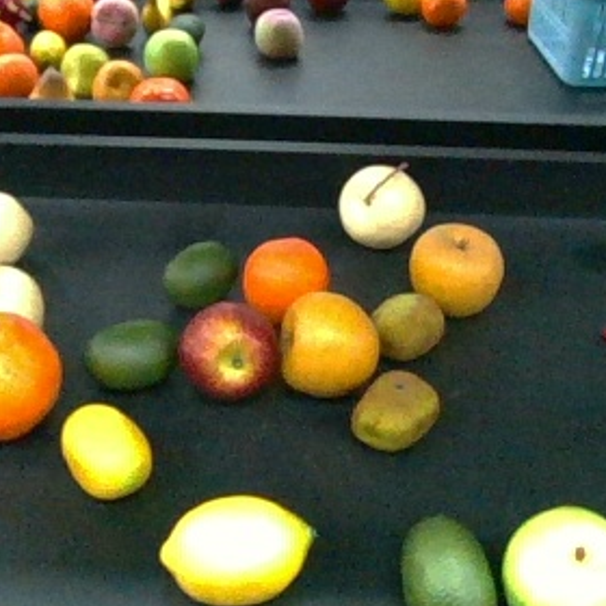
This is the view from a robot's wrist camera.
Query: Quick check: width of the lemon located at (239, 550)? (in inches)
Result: Approximately 3.1 in.
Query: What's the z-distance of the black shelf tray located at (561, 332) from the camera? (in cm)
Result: The camera is 81.4 cm from the black shelf tray located at (561, 332).
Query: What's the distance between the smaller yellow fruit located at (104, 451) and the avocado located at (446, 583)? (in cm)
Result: It's about 24.8 cm.
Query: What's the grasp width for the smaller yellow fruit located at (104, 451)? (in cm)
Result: 7.7 cm or so.
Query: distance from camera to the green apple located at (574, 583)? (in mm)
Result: Depth: 508 mm.
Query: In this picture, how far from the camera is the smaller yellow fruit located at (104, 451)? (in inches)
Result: Depth: 24.2 in.
